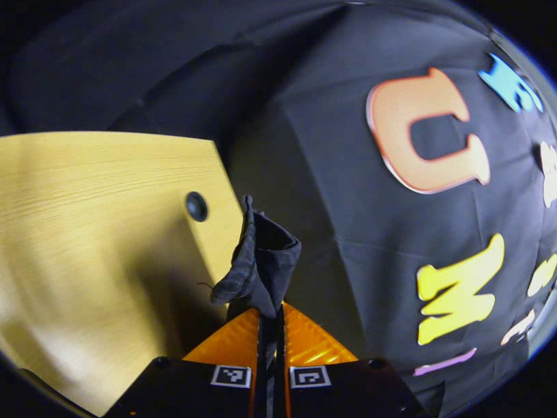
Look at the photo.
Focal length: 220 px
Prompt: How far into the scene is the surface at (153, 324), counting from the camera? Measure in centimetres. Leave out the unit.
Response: 17.5

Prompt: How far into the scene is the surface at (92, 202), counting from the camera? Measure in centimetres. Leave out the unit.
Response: 16.3

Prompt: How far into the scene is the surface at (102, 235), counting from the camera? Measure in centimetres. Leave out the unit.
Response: 16.4

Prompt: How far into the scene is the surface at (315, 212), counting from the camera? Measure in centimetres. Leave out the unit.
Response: 41.9

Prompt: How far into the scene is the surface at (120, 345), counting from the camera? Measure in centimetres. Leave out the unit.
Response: 12.5

